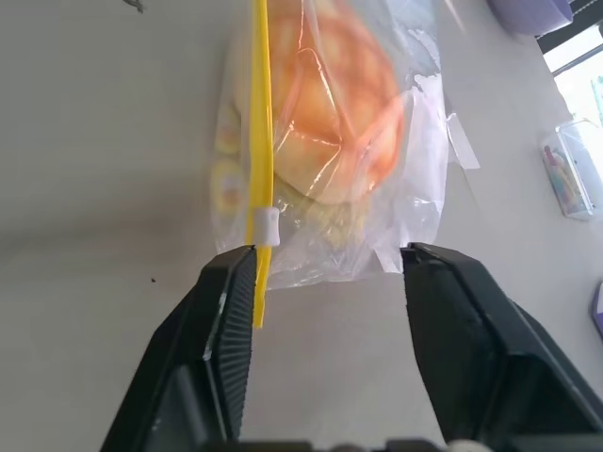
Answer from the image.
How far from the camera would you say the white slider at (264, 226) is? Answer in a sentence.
The distance between the camera and the white slider at (264, 226) comes out to 10.5 cm.
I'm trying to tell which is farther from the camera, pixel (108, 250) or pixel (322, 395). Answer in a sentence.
Between pixel (108, 250) and pixel (322, 395), the object deeper in the scene is pixel (322, 395).
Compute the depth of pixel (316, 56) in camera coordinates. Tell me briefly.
Looking through the camera, pixel (316, 56) is about 12.7 cm away.
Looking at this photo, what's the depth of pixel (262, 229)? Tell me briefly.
The camera sees pixel (262, 229) at a depth of 10.5 cm.
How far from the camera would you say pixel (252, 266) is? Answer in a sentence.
From where the picture was taken, pixel (252, 266) is about 9.7 cm away.
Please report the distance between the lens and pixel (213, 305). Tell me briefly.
The camera sees pixel (213, 305) at a depth of 6.9 cm.
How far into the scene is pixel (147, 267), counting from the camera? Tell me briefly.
Pixel (147, 267) has a depth from the camera of 11.6 cm.
